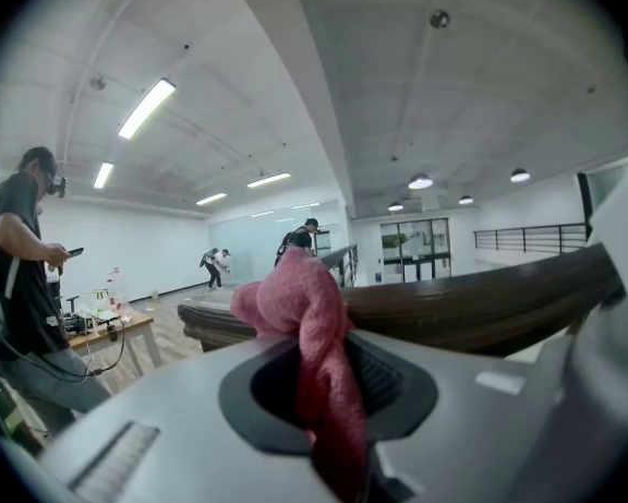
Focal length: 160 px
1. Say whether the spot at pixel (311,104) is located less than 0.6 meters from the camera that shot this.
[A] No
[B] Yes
[A] No
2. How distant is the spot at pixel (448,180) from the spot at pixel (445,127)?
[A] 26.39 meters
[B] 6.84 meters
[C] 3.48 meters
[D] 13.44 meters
[C] 3.48 meters
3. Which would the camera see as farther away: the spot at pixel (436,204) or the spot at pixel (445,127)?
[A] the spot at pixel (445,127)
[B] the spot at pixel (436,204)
[B] the spot at pixel (436,204)
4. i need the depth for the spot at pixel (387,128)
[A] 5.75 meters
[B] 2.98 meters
[B] 2.98 meters
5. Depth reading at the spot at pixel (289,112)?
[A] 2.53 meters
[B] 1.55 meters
[A] 2.53 meters
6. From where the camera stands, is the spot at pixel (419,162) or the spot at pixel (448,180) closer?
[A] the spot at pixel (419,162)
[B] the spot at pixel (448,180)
[A] the spot at pixel (419,162)
